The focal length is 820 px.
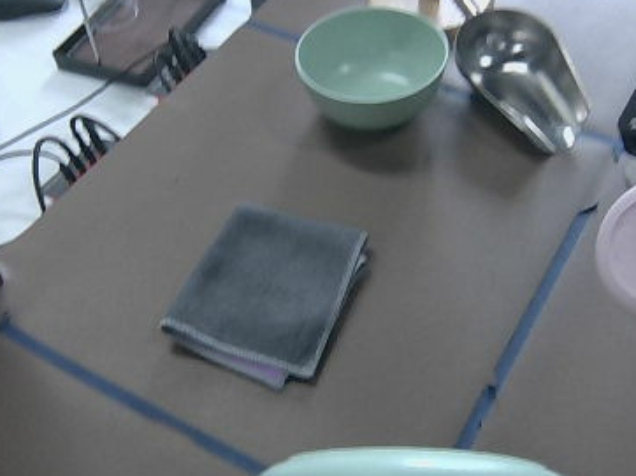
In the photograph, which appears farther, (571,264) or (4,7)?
(4,7)

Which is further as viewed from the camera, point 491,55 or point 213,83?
point 213,83

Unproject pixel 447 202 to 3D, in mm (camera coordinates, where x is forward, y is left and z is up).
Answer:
(673, -107, 29)

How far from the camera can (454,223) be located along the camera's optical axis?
2.156 ft

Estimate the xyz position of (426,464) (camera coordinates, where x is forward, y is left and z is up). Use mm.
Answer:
(118, -16, -33)

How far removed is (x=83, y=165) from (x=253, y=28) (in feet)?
0.737

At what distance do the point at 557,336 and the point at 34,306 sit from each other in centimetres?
39.4

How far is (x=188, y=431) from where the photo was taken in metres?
0.552

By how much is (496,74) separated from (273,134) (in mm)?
207

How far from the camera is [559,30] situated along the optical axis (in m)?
0.817

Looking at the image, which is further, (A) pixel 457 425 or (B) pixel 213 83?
(B) pixel 213 83

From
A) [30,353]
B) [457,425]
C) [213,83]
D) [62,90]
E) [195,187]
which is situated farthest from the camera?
[62,90]

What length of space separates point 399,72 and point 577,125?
0.168m

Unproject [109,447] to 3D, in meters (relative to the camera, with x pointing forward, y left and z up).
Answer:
(0.549, 0.139, -0.140)

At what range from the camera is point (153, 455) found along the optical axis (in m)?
0.542

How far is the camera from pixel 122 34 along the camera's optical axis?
100.6cm

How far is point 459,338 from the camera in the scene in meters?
0.583

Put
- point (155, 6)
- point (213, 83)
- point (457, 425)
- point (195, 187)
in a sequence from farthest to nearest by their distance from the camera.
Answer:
point (155, 6) > point (213, 83) > point (195, 187) > point (457, 425)

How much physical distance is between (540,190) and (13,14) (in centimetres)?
73.7

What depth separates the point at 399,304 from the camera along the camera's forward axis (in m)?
0.608

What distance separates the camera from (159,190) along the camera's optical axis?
70.7 cm

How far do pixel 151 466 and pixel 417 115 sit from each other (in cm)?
39.2

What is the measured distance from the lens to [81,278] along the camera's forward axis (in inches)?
25.57
